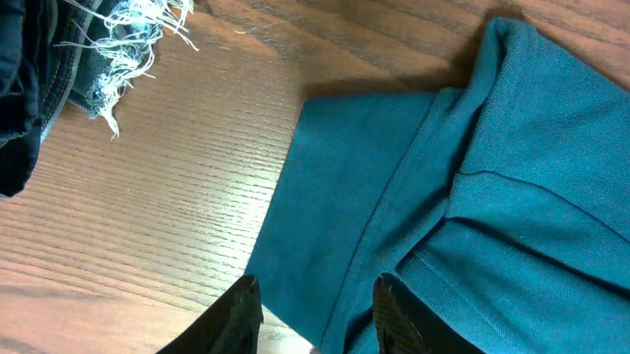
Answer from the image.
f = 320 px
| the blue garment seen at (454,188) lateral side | right |
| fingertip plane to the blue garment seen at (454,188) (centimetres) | 10.2 |
